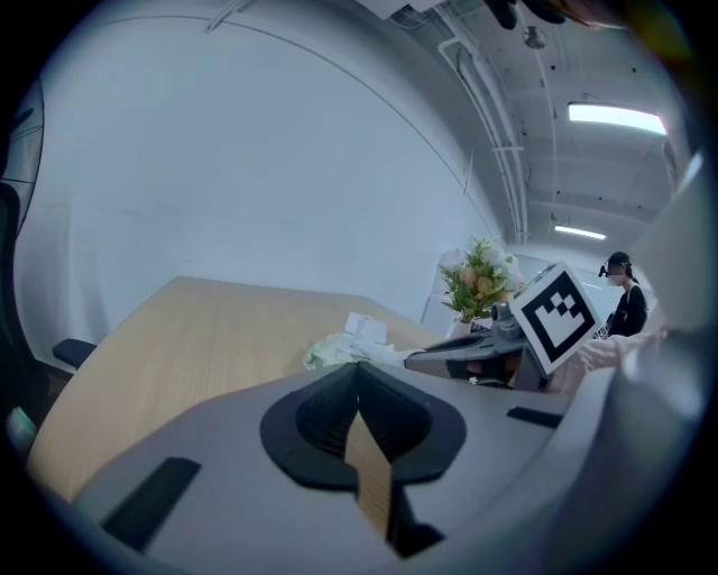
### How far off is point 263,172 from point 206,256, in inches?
17.1 in.

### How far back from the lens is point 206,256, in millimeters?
560 mm.

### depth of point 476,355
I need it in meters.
0.126 m.

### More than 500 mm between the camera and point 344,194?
Yep.

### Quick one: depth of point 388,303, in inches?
50.4 in.

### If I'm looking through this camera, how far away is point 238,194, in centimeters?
57.4 cm.

